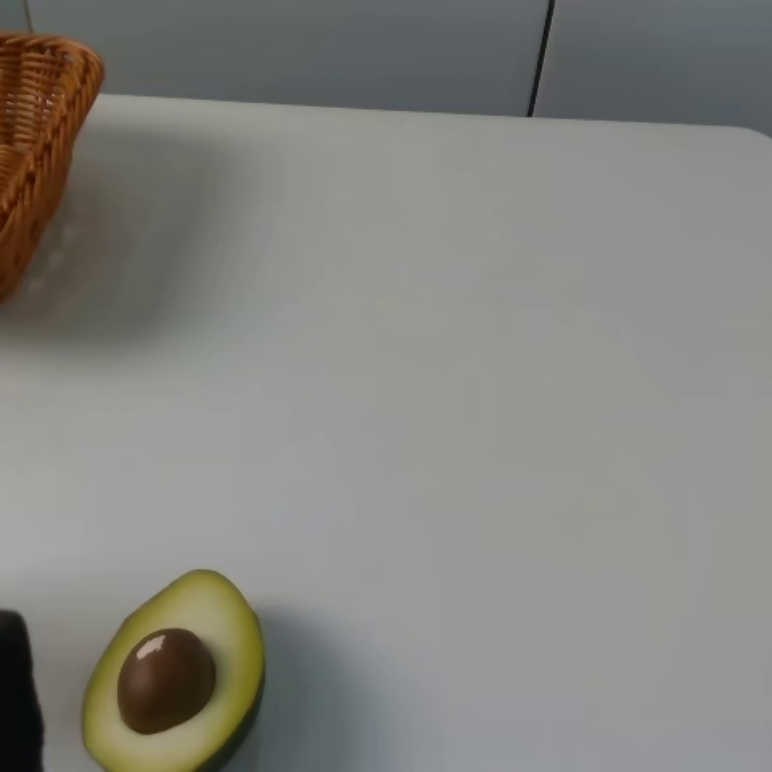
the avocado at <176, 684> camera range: 13.3 inches.
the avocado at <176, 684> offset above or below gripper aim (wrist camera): Down: 5.8 inches.
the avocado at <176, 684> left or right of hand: Left.
